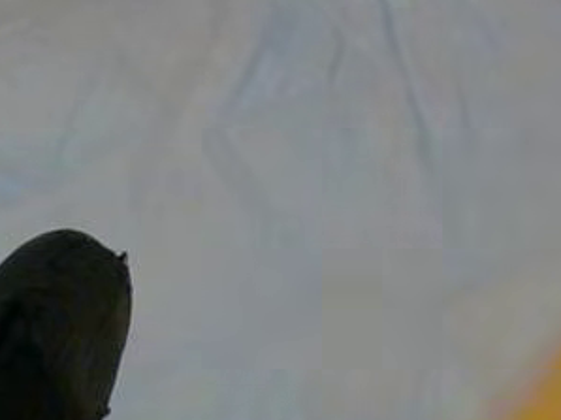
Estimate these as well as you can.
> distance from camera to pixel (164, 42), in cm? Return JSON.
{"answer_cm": 38.7}
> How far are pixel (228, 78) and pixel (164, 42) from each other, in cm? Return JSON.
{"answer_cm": 4.8}
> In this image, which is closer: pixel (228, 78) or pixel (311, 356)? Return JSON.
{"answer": "pixel (311, 356)"}
